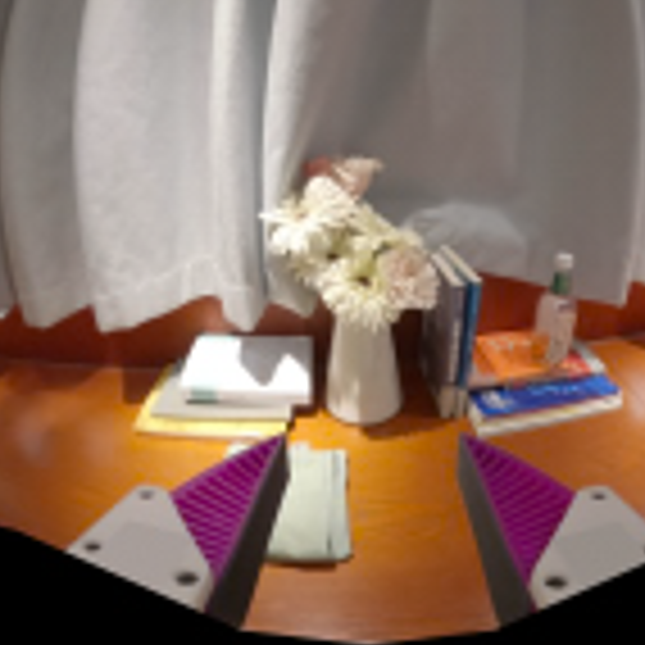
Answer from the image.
(1) i need the depth for the spot at 397,11
No need to be exact. Write numbers in words.
Solution: Forty-seven centimetres
(2) What's the z-distance of the spot at 383,79 from the camera? No need to be exact. Write numbers in words.
Solution: Fifty-three centimetres
(3) Distance of the spot at 515,115 from the lens? No need to be exact. Write numbers in words.
Solution: Fifty-six centimetres
(4) Please estimate how far the spot at 383,79 lies from the spot at 515,115. No need to be exact. Write numbers in words.
Solution: Twenty-four centimetres
(5) Distance of the spot at 102,220 relative to the spot at 365,11? No need to be exact. Write numbers in words.
Solution: Fifty-one centimetres
(6) the depth at the spot at 624,215? No need to be exact. Write numbers in words.
Solution: Fifty centimetres
